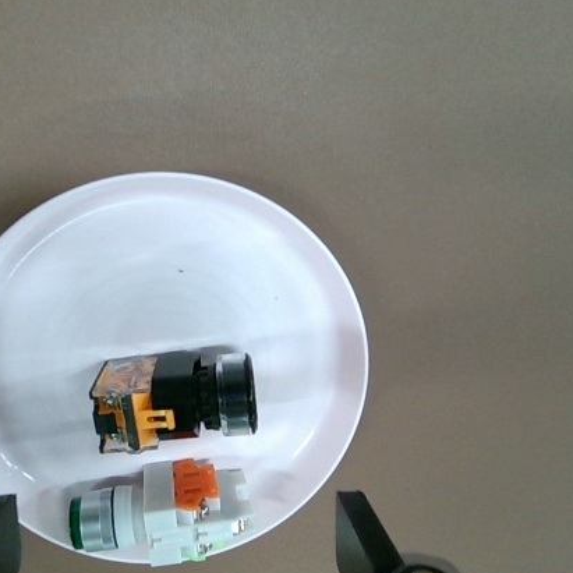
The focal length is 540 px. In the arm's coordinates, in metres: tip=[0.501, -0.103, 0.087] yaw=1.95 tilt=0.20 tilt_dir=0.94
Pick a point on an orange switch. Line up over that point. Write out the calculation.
Orange switch: pixel (170, 403)
Going straight down, the gripper lands at: (168, 416)
Offset right in the picture ≈ 0.001 m
Offset up in the picture ≈ 0.005 m
Picture right, in the arm's axes = (cos(yaw), sin(yaw)) = (cos(1.95), sin(1.95)) = (-0.370, 0.929)
Picture up, in the arm's axes = (-sin(yaw), cos(yaw)) = (-0.929, -0.370)
Move = offset right × picture right + offset up × picture up = 0.001 × (-0.370, 0.929) + 0.005 × (-0.929, -0.370) = (-0.005, -0.001) m
Goal = tip + move = (0.501, -0.103) + (-0.005, -0.001) = (0.496, -0.104) m
Distance to move = √((-0.005)² + (-0.001)²) = 0.005 m
Lined up before the move (within 0.02 m)? 0.005 < 0.02, so yes
